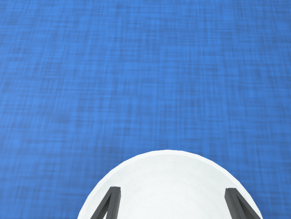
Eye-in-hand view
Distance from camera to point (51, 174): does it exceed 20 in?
no

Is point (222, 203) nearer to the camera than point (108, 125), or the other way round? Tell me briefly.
Looking at point (108, 125) and point (222, 203), the camera sits closer to point (222, 203).

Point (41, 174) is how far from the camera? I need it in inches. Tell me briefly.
Seen from the camera, point (41, 174) lies at a depth of 7.7 in.

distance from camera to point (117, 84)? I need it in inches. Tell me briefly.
The camera sees point (117, 84) at a depth of 8.8 in.

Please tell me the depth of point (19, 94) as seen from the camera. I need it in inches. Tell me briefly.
The range from the camera to point (19, 94) is 8.8 in.

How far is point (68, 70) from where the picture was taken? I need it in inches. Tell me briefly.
The camera sees point (68, 70) at a depth of 9.1 in.

